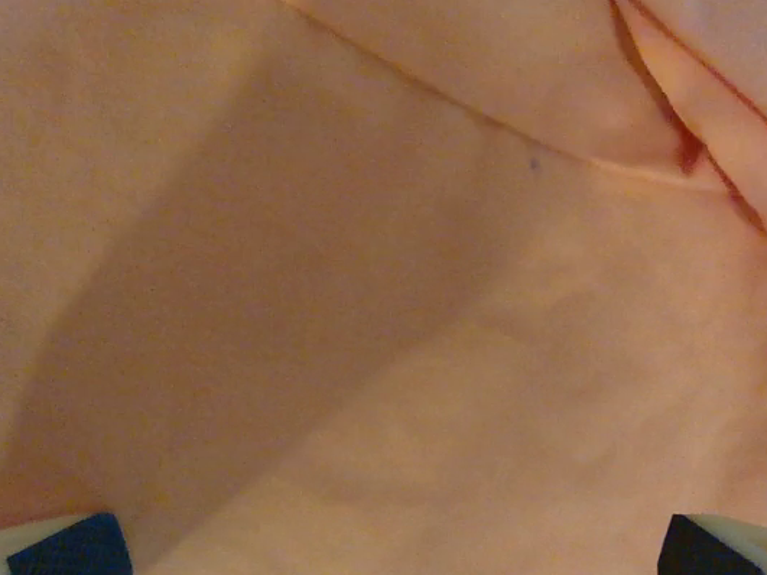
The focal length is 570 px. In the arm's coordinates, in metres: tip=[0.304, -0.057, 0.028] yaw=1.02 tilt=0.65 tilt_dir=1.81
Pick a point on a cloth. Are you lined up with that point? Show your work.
Cloth: pixel (402, 292)
Going straight down, the gripper lands at: (343, 476)
Gap right in the image ≈ 0.013 m
Gap up in the image ≈ 0.036 m
Image right, in the arm's axes = (cos(yaw), sin(yaw)) = (cos(1.02), sin(1.02)) = (0.523, 0.852)
Image up, in the arm's axes = (-sin(yaw), cos(yaw)) = (-0.852, 0.523)
Move = gap right · image right + gap up · image up = 0.013 · (0.523, 0.852) + 0.036 · (-0.852, 0.523) = (-0.024, 0.030) m
Target = tip + move = (0.304, -0.057) + (-0.024, 0.030) = (0.280, -0.027) m
Distance to move = √((-0.024)² + 0.030²) = 0.038 m
Lined up (within 0.02 m)? 0.038 ≥ 0.02, so no
